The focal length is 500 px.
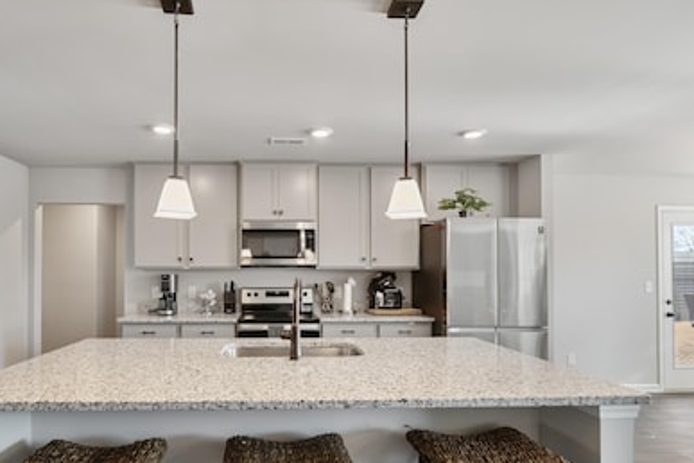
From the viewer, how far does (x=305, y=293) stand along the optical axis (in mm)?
4735

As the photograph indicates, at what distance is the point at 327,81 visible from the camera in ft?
9.16

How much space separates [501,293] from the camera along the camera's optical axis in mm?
4328

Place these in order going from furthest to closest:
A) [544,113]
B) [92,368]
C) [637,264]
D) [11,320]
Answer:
1. [637,264]
2. [11,320]
3. [544,113]
4. [92,368]

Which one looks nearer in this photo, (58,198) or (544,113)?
(544,113)

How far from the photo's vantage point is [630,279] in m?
5.48

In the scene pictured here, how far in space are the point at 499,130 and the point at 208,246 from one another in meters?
2.64

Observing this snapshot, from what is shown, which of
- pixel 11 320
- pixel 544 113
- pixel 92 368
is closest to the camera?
pixel 92 368

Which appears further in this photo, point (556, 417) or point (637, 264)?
point (637, 264)

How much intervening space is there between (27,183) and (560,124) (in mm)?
4652

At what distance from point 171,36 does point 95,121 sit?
1.45 m

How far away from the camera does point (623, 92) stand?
316cm

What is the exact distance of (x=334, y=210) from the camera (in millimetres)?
4758

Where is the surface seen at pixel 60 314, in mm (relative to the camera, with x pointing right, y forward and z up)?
(-3507, 5673, -1016)

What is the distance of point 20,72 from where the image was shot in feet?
8.13

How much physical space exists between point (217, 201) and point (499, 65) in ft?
9.22

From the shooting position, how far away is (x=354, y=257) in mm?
4742

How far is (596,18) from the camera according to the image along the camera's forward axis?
7.42ft

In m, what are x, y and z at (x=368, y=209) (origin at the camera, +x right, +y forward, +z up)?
(0.17, 4.81, 0.20)

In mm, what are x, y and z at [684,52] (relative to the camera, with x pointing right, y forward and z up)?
(1567, 2630, 830)

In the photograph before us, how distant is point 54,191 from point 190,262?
1.55m

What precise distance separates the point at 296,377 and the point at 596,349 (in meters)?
4.56

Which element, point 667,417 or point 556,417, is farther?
point 667,417
